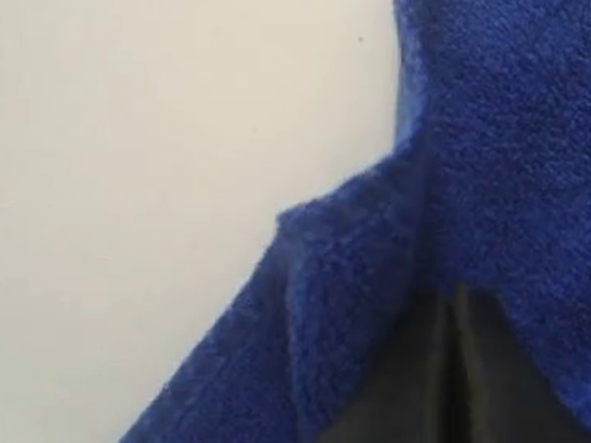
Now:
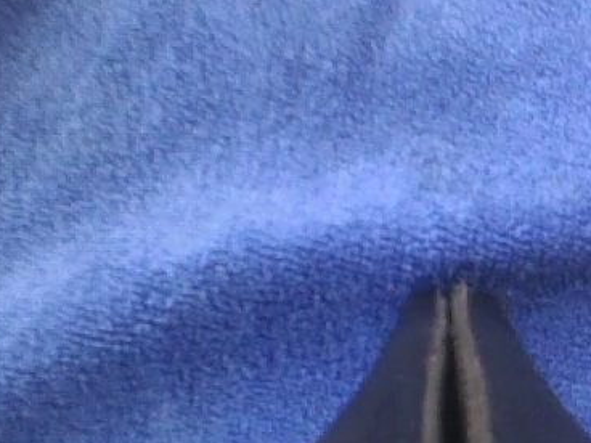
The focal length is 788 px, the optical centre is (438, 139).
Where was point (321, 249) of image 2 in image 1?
out of view
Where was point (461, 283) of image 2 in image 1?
moved
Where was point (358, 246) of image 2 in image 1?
out of view
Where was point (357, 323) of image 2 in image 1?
out of view
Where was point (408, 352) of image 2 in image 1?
on the gripper
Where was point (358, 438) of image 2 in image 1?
on the gripper
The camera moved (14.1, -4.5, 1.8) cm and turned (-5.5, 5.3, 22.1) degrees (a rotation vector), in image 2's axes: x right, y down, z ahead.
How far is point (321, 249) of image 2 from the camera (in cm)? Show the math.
In image 1: out of view, so can't triangulate
Depth ≈ 11.6 cm
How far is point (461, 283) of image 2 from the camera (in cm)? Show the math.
In image 1: it moved, so can't triangulate
Depth ≈ 11.9 cm
